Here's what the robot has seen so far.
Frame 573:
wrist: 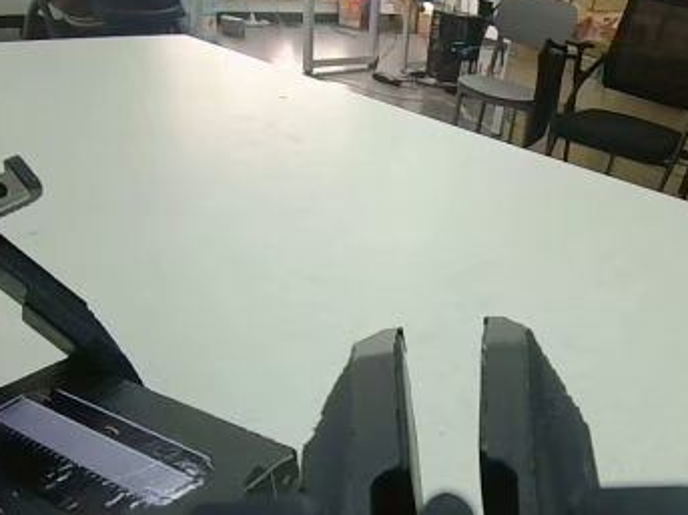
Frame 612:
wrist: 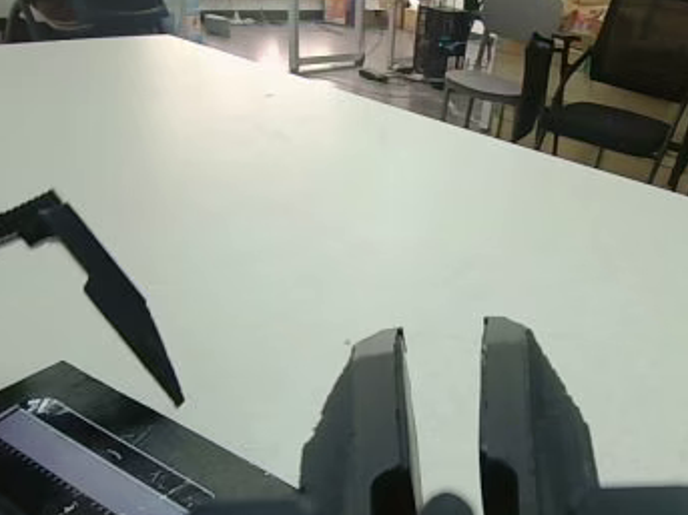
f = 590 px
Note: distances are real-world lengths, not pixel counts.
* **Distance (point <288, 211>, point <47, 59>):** 50.5 centimetres
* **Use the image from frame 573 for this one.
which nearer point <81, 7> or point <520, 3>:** point <81, 7>
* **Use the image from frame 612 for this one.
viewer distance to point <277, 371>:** 28.0 centimetres
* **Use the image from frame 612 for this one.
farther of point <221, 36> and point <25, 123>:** point <221, 36>
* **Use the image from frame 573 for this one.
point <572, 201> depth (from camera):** 55.1 centimetres
